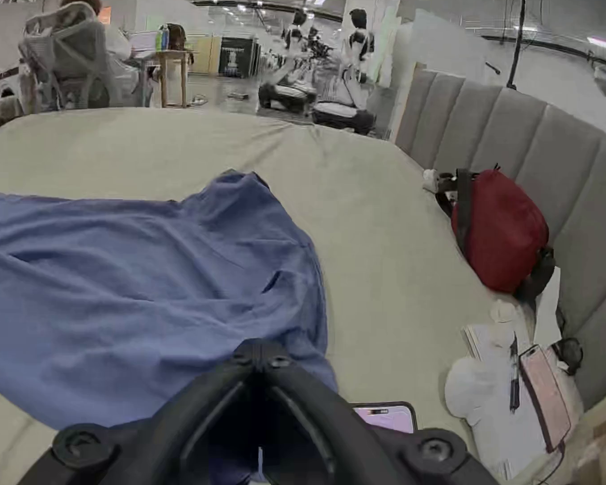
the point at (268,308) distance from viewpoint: 22.7 centimeters
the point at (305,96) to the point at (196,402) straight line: 392.3 centimeters
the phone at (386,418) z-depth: 18.7 centimeters
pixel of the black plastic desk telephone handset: No black plastic desk telephone handset in this image
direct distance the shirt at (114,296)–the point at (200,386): 21.2 centimeters
